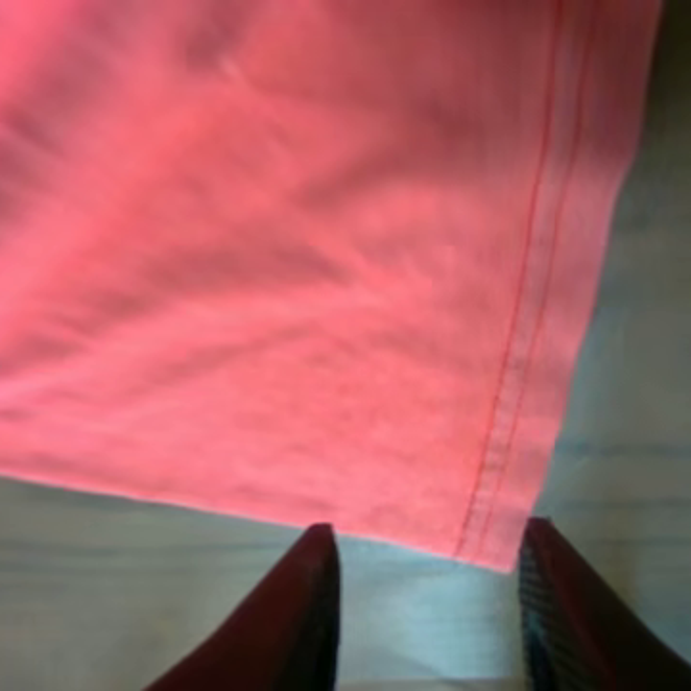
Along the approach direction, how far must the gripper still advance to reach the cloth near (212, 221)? 7.6 centimetres
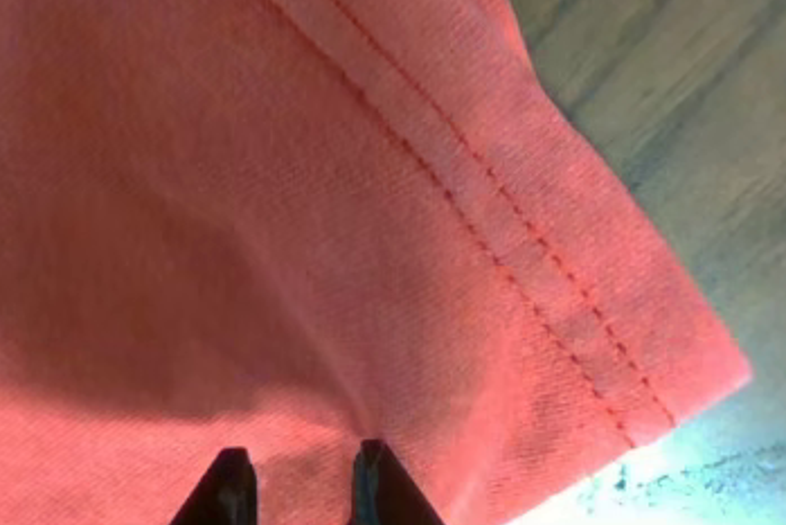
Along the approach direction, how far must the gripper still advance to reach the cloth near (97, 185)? 2.2 centimetres
